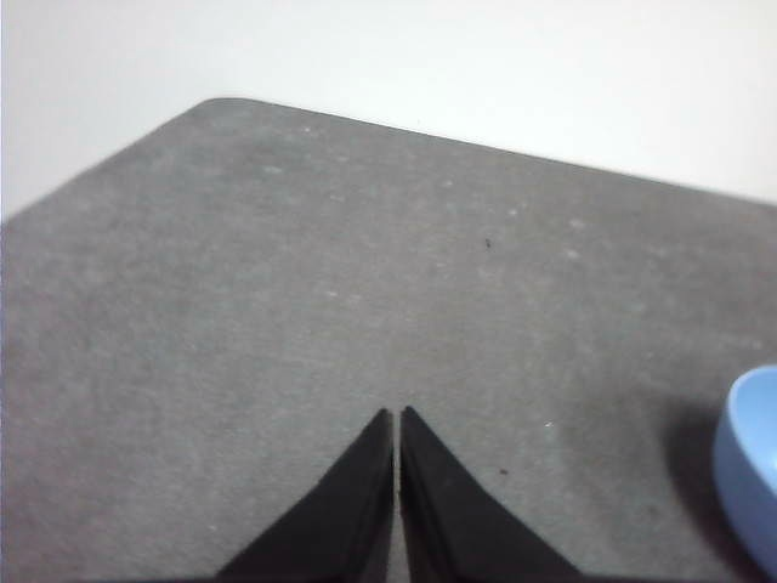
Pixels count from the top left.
[INFO] jaw tips to the blue bowl at pixel (x=743, y=498) forward along the gripper's axis: 82 millimeters
[INFO] Own-frame vertical fingertip shift toward the blue bowl at pixel (x=743, y=498): down
[INFO] the blue bowl at pixel (x=743, y=498) side relative to gripper (left/right): right
